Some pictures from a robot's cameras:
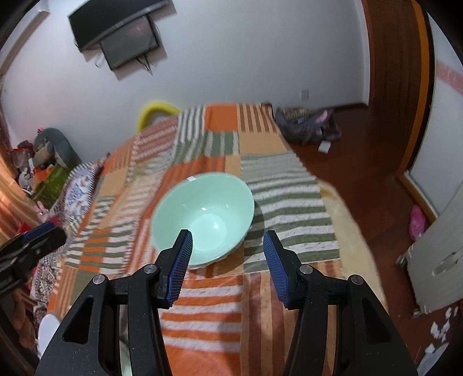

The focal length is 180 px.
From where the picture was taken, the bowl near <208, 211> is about 28 cm away.
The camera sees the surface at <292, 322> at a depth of 14 cm.
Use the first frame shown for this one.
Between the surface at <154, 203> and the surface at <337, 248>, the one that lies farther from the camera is the surface at <154, 203>.
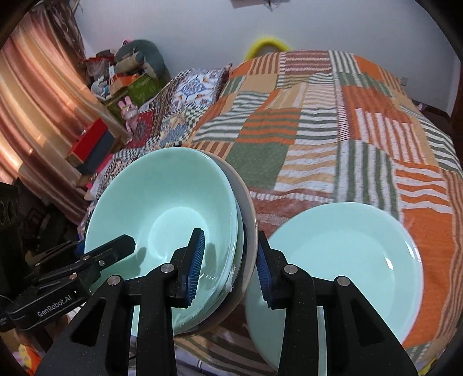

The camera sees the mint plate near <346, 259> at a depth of 15 cm.
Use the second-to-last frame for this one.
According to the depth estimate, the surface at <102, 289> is 5 cm from the camera.
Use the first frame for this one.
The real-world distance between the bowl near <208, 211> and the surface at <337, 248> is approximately 20 cm.
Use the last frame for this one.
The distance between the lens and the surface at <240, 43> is 103 cm.
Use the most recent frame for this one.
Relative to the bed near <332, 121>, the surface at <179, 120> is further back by 35 cm.
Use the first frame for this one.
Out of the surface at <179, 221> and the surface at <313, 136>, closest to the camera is the surface at <179, 221>.
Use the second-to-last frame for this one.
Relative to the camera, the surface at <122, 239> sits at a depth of 31 cm.
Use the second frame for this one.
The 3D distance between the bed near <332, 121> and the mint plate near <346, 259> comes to 25 cm.
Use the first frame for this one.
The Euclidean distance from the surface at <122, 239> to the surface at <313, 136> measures 131 cm.
